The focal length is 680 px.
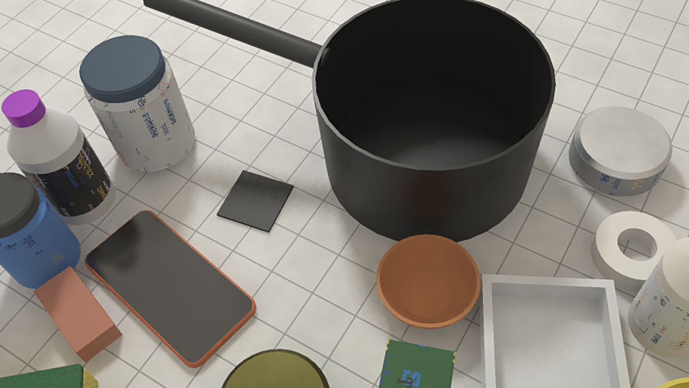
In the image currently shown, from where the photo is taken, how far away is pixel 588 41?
0.731 m

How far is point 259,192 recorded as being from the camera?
64.1cm

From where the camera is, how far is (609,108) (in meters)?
0.630

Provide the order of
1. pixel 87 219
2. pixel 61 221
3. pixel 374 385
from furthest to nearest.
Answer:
pixel 87 219, pixel 61 221, pixel 374 385

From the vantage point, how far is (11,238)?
53.3 cm

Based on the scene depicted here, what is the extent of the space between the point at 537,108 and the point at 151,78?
1.109 ft

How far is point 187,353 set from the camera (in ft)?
1.795

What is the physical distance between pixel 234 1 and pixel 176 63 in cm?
11.4

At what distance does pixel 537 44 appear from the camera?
0.574 metres

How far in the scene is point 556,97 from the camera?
689 mm

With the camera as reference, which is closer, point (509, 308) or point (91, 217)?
point (509, 308)

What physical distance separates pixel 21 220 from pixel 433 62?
40.3 centimetres

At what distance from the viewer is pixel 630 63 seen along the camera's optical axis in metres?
0.709

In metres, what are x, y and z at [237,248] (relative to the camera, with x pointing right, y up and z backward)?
(-0.096, -0.049, -0.610)

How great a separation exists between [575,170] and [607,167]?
37 mm

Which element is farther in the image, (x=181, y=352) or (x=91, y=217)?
(x=91, y=217)

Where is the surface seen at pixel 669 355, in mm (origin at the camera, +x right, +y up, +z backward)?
(253, -125, -525)

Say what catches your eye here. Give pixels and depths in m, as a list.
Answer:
- pot (417, 108): 0.686 m
- bowl (428, 281): 0.575 m
- phone (171, 287): 0.582 m
